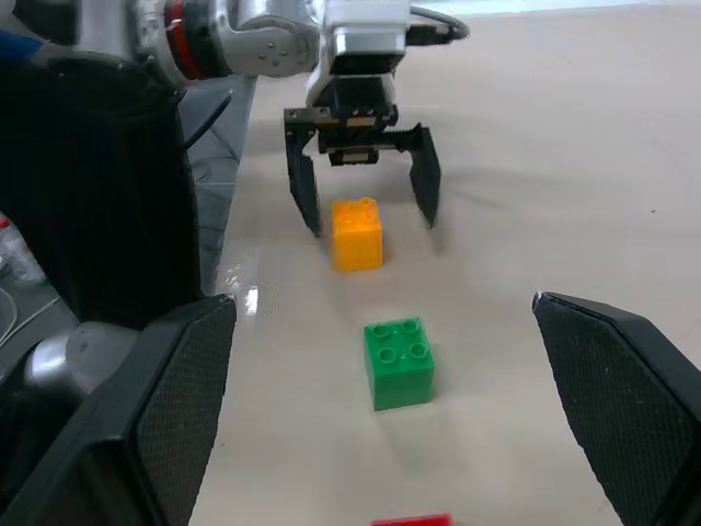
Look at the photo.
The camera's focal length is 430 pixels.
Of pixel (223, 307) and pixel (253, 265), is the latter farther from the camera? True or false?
True.
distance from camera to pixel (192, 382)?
2.9 in.
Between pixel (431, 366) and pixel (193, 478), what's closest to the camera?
Pixel (193, 478).
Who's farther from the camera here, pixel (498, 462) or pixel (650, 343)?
Pixel (498, 462).
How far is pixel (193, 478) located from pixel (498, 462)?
6.5 in.
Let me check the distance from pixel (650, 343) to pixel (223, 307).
3.1 in.
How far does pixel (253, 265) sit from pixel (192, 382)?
9.0 in.
